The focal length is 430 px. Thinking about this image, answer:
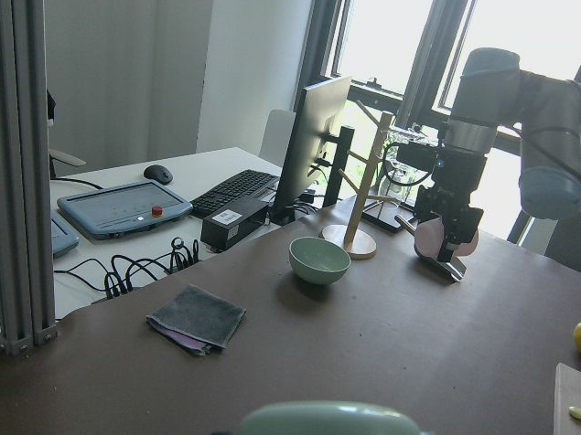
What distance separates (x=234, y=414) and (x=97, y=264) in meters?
0.555

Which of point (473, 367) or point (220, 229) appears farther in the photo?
point (220, 229)

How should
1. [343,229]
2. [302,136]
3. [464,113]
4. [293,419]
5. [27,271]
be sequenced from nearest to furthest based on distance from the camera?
[293,419]
[27,271]
[464,113]
[302,136]
[343,229]

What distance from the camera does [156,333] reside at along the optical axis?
672 millimetres

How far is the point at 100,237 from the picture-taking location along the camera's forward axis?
3.400ft

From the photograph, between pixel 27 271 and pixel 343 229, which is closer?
pixel 27 271

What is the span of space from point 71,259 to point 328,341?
604 millimetres

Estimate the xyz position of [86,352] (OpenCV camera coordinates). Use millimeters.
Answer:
(-293, 194, 609)

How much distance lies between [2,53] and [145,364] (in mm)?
429

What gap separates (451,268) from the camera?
1040 mm

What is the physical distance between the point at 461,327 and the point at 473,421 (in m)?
0.245

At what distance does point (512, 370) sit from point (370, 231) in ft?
1.660

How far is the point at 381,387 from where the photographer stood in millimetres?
671

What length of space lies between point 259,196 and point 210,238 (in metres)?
0.308

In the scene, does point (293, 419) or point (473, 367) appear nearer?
point (293, 419)

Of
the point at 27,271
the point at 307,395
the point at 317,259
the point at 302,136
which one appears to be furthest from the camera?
the point at 302,136

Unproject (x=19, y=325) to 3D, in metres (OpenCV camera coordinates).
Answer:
(-0.364, 0.146, 0.570)

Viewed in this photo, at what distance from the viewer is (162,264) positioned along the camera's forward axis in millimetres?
956

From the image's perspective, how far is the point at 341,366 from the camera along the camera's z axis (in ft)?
2.275

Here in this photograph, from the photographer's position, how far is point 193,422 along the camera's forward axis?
1.795 ft

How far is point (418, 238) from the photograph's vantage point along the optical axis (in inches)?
28.91

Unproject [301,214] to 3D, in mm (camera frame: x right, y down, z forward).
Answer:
(35, -10, 1355)

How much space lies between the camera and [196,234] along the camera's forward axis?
3.817 feet
